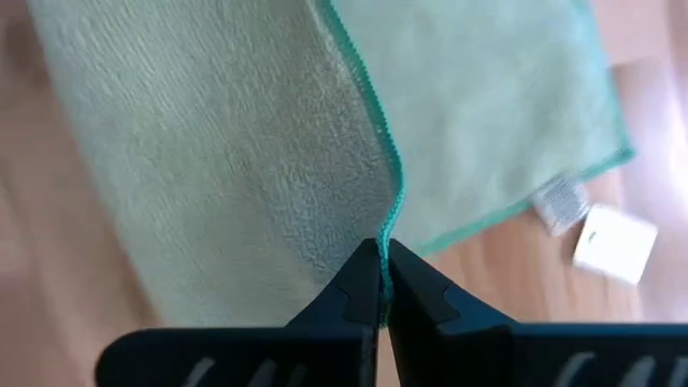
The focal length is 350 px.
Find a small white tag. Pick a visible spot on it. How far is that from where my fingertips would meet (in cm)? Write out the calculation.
Where the fingertips would meet: at (384, 254), depth ≈ 10.9 cm
Small white tag: at (617, 235), depth ≈ 20.2 cm
Ahead = object depth - fingertip depth = 20.2 - 10.9 = 9.3 cm
Right of the fingertips ≈ 14.6 cm
Down from the fingertips ≈ 0.6 cm
Distance = √(ahead² + right² + down²) = √(9.3² + 14.6² + 0.6²) = 17.3 cm
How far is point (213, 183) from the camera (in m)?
0.170
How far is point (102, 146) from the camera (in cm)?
16.7
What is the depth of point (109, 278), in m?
0.173
